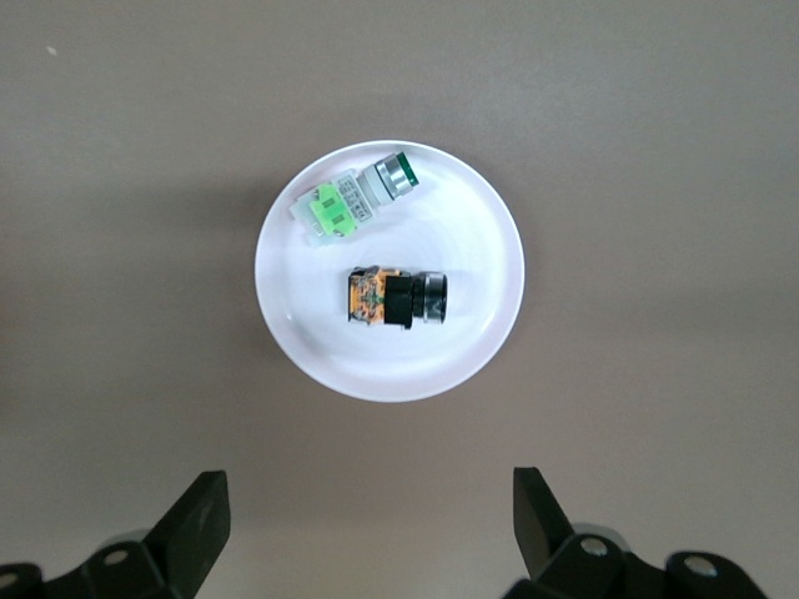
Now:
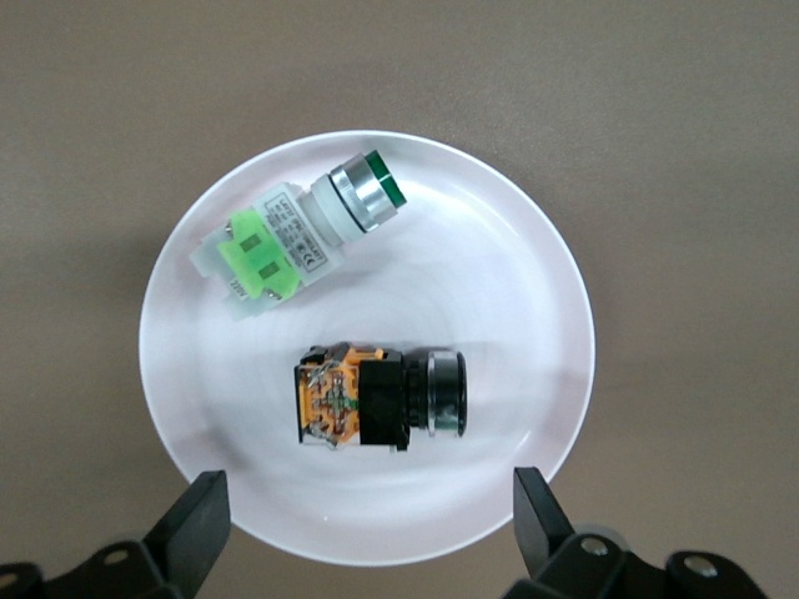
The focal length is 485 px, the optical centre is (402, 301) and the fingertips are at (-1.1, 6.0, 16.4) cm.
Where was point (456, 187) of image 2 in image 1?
[449, 175]
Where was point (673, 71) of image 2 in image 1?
[588, 111]
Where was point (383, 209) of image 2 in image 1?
[405, 187]
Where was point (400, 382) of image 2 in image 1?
[408, 289]
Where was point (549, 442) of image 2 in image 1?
[495, 332]
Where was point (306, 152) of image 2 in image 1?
[361, 150]
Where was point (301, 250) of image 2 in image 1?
[357, 208]
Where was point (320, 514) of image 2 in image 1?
[356, 368]
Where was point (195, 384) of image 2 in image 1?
[284, 285]
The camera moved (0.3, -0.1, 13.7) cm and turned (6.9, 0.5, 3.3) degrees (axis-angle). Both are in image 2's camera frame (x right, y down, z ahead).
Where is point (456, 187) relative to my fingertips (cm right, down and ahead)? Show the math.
Match in image 1: (449, 175)
Lens distortion: small
With the camera's turn undone = (449, 175) rotated by (-6.9, -0.5, -3.3) degrees = (438, 233)
Shift in y = 233 - 187 = 46 px
Pixels from centre = 233 - 301 = -68 px
Depth = (focal length * move down - pixels from centre * move ahead) / shift = (485 * (-0.1) - (-68) * 13.7) / 46 = (-48.5 - (-931.6)) / 46 = 883.1 / 46 = 19.2 cm
Right of the camera = (x - centre x) * depth / focal length = (456 - 402) * 19.2 / 485 = 2.1 cm
Down from the camera = (y - centre y) * depth / focal length = (187 - 301) * 19.2 / 485 = -4.5 cm
From the fingertips = (right, down, depth) - fingertips = (2.1, -4.5, 19.2) - (-1.1, 6.0, 16.4) = (3.2, -10.5, 2.8) cm
Would the fingertips close on that exact spot? no
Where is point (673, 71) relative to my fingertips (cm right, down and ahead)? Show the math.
Match in image 1: (588, 111)
Lens distortion: small
With the camera's turn undone = (588, 111) rotated by (-6.9, -0.5, -3.3) degrees = (567, 166)
Shift in x = 567 - 673 = -106 px
Pixels from centre = 567 - 402 = 165 px
Depth = (focal length * move right - pixels from centre * move ahead) / shift = (485 * 0.3 - 165 * 13.7) / (-106) = (145.5 - 2260.5) / (-106) = -2115 / (-106) = 20.0 cm
Right of the camera ≈ 11.4 cm
Down from the camera ≈ -9.6 cm
From the fingertips = (right, down, depth) - fingertips = (11.4, -9.6, 20.0) - (-1.1, 6.0, 16.4) = (12.5, -15.6, 3.6) cm
Would the fingertips close on that exact spot? no
